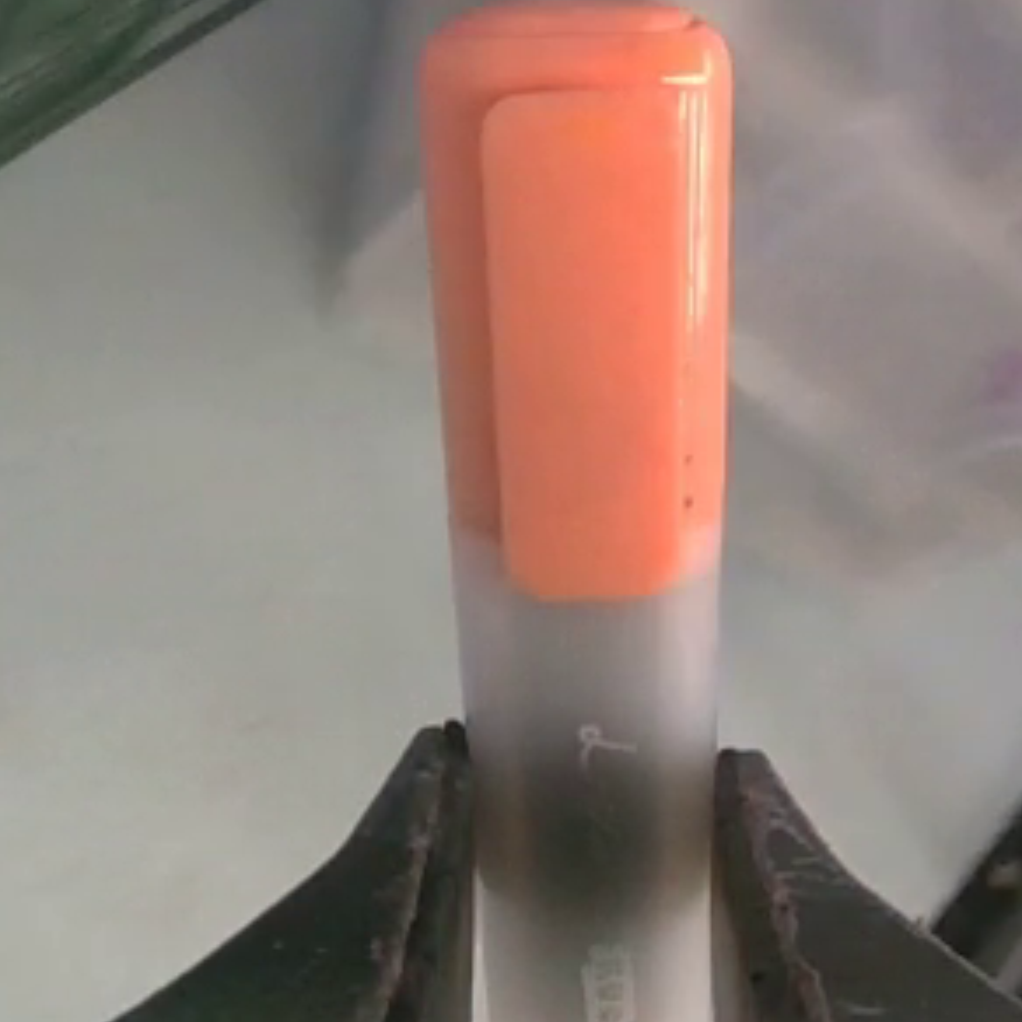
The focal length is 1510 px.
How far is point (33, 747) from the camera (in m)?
0.311
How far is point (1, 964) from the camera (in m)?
0.289
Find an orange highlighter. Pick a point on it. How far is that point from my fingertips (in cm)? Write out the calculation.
Where the fingertips would meet: at (614, 780), depth ≈ 14.9 cm
Orange highlighter: at (575, 96), depth ≈ 10.7 cm
Ahead = object depth - fingertip depth = 10.7 - 14.9 = -4.2 cm
Right of the fingertips ≈ -0.2 cm
Down from the fingertips ≈ -5.4 cm
Distance = sqrt(ahead^2 + right^2 + down^2) = sqrt((-4.2)^2 + (-0.2)^2 + (-5.4)^2) = 6.8 cm
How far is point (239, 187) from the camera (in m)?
0.414
